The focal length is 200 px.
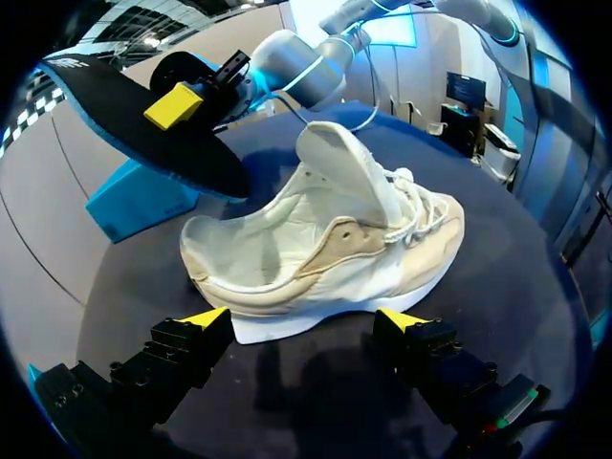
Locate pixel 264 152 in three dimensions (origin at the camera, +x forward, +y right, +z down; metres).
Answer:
(0.504, -0.106, -0.219)

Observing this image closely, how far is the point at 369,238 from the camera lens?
118mm

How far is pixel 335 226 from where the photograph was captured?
0.11 metres

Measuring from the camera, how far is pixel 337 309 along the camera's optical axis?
0.16 meters

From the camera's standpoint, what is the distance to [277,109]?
1923 mm

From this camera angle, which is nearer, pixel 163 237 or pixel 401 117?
pixel 163 237

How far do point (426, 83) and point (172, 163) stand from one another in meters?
2.66

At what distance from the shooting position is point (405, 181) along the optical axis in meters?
0.16

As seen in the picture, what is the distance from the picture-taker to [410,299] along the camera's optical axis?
165 mm

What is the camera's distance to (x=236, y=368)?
15.9 cm

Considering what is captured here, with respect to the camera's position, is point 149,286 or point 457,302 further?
point 149,286

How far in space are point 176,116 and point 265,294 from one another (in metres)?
0.13

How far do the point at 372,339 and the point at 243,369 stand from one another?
0.415ft

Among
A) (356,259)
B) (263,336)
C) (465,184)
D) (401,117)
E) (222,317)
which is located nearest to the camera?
(222,317)

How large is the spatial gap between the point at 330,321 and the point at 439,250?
0.12 m

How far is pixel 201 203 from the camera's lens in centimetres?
38.3

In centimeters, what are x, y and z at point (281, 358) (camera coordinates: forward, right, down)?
(16.3, -2.1, 11.6)

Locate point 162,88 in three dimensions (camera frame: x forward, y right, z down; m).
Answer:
(0.133, -0.153, -0.158)

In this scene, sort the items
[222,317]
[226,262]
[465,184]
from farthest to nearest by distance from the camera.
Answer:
1. [465,184]
2. [226,262]
3. [222,317]

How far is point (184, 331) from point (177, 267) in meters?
0.25

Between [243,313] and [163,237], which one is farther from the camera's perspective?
[163,237]

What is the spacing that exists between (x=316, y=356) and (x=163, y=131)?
209 millimetres

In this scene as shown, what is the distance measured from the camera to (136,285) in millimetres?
253
